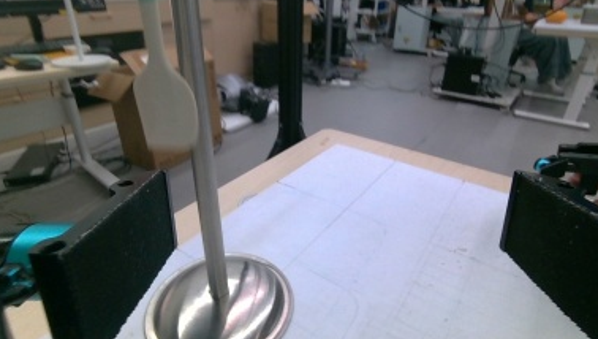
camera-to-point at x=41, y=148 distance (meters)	2.05
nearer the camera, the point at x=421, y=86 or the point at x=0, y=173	point at x=0, y=173
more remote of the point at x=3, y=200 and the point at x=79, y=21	point at x=79, y=21
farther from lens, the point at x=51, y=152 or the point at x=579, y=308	point at x=51, y=152
